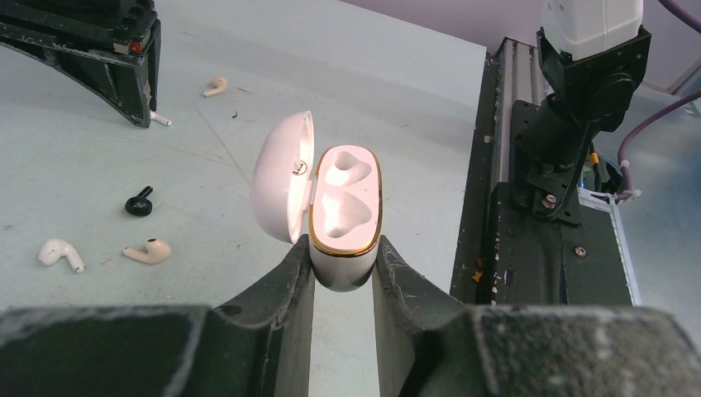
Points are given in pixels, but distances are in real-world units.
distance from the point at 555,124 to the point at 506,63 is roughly twenty-five centimetres
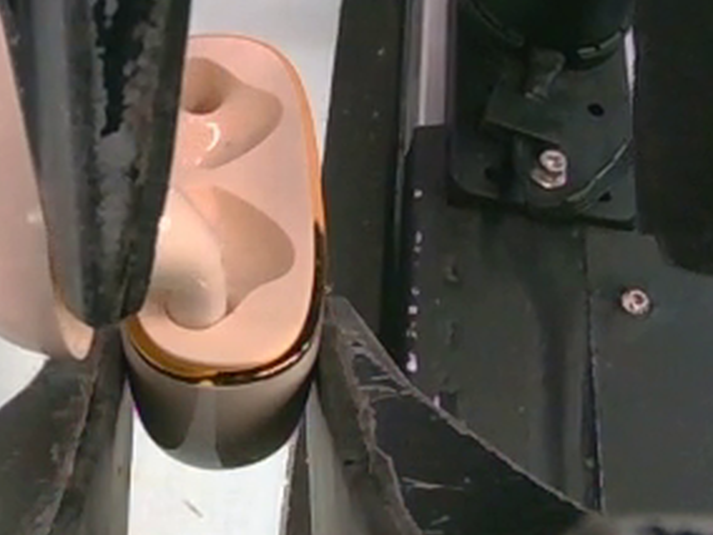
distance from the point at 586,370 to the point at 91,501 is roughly twenty-nine centimetres
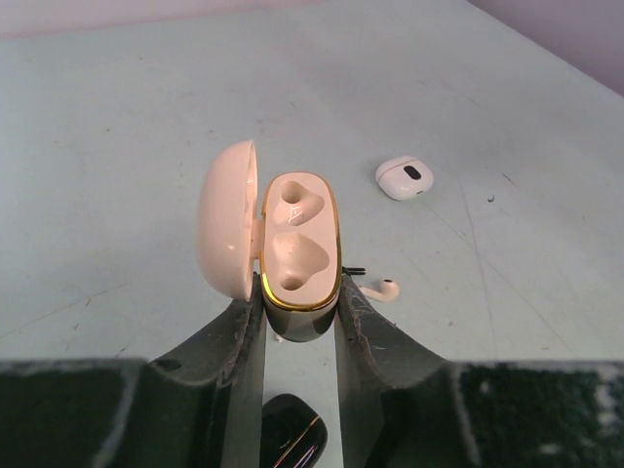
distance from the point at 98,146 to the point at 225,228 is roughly thirty-five centimetres
